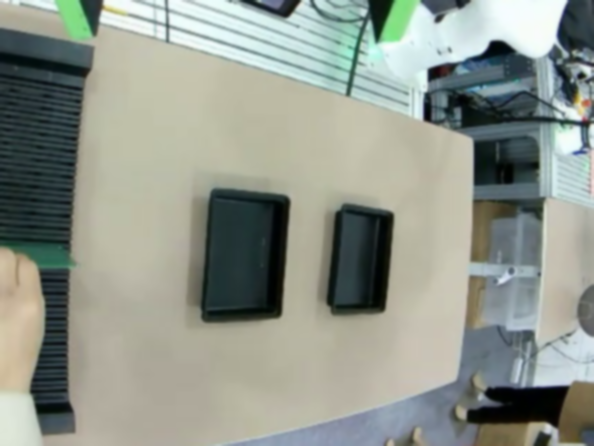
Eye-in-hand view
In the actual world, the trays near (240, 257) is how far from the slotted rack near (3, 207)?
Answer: 357 millimeters
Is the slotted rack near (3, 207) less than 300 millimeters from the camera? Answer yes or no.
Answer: No
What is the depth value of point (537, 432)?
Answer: 2879 millimeters
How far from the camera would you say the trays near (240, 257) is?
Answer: 752 millimeters
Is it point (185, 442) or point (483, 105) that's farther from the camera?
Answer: Point (483, 105)
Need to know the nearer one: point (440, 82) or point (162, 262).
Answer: Point (162, 262)
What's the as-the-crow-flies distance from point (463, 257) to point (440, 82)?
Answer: 1483 millimeters
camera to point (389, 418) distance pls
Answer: 2382 millimeters
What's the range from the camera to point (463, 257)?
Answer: 1159 millimeters
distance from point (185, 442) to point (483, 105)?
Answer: 2422 millimeters
